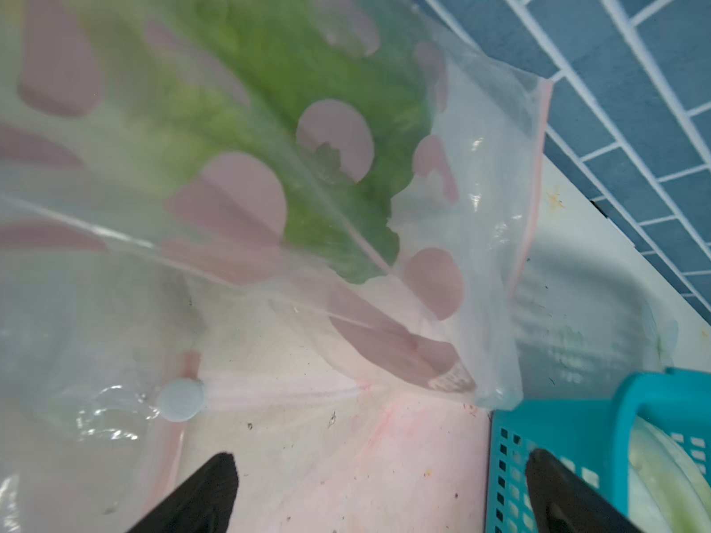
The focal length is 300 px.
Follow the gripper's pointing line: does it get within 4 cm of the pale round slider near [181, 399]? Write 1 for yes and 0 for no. 0
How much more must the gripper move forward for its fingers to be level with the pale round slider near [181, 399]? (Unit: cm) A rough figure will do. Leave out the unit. 4
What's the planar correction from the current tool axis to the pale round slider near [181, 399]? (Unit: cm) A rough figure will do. left: 10 / down: 2
